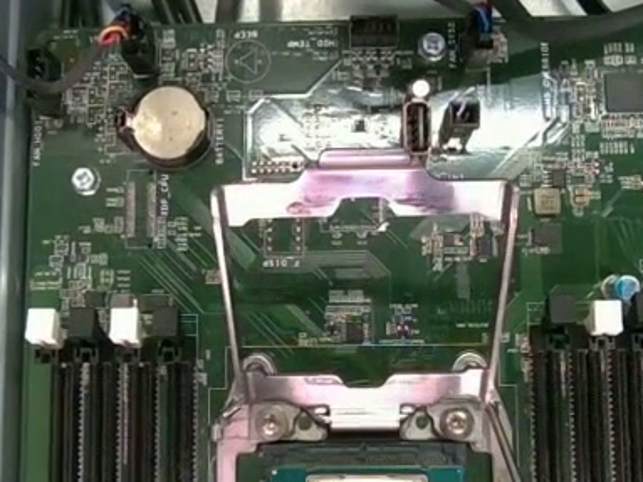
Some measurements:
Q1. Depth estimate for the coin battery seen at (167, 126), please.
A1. 7.0 in

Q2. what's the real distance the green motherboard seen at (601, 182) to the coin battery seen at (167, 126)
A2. 4.6 in

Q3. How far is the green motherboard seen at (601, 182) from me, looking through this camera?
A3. 7.0 in

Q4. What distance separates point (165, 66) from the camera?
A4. 7.4 in

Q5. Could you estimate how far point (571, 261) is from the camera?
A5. 6.9 in

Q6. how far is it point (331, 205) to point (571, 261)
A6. 3.0 in

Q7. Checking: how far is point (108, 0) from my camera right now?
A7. 8.2 in

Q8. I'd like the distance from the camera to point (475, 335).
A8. 6.8 in

